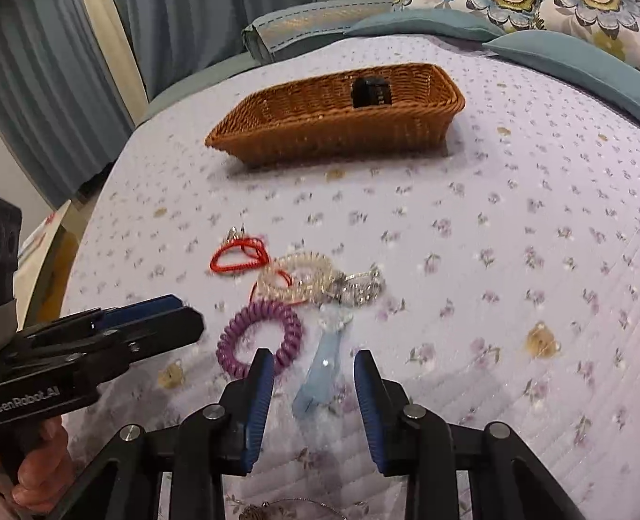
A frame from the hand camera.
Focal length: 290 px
- Which one is more in the foreground, the point at (x=177, y=312) or the point at (x=252, y=109)?
- The point at (x=177, y=312).
- Which one is more in the foreground, the point at (x=275, y=177) or the point at (x=89, y=367)?
- The point at (x=89, y=367).
- Which one is more in the foreground, the point at (x=472, y=394) or the point at (x=526, y=108)?
- The point at (x=472, y=394).
- Tell me how far into the scene the point at (x=233, y=194) sits, measured from the camera. Measure in mm.
- About 299 millimeters.
- I'm wondering how far the point at (x=233, y=194) is from the point at (x=275, y=177). Measure in mm.
- About 49 millimeters.
